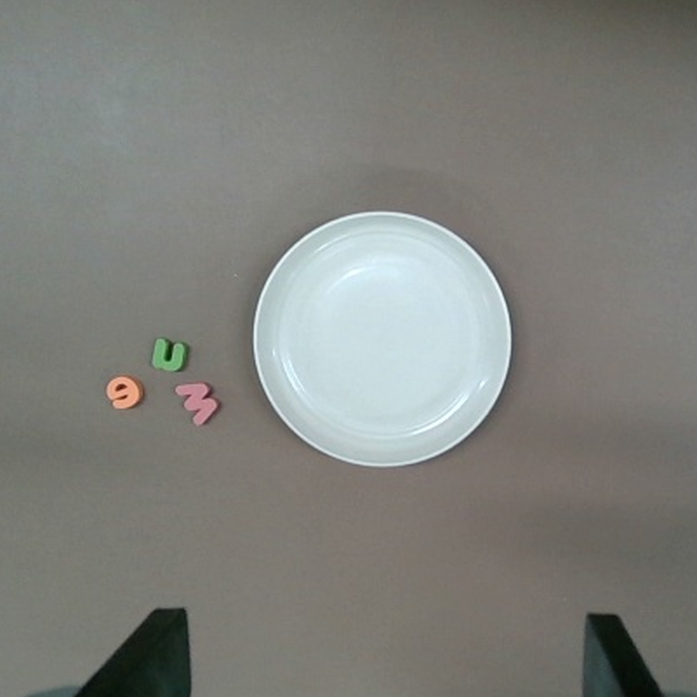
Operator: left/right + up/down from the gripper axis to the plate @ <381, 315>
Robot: Left: 30 mm, up: 70 mm
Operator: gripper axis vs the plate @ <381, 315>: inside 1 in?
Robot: No
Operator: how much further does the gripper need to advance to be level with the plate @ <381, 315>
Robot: 381 mm
